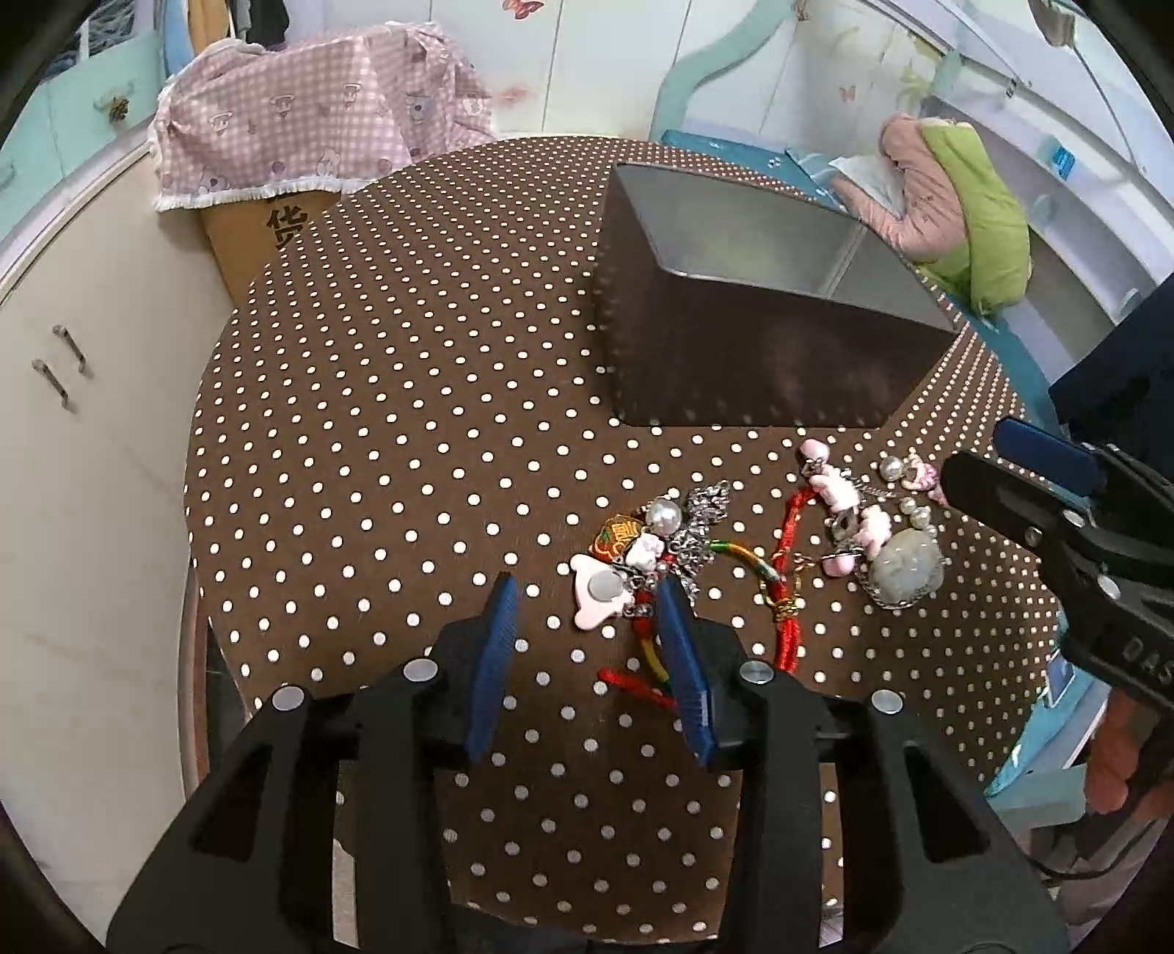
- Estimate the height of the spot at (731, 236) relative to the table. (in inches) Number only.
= 1.5
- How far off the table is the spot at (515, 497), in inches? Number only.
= 0.0
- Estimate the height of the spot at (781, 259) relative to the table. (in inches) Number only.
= 1.2
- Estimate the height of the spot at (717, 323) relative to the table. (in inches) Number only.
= 2.1
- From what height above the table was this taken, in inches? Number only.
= 5.2
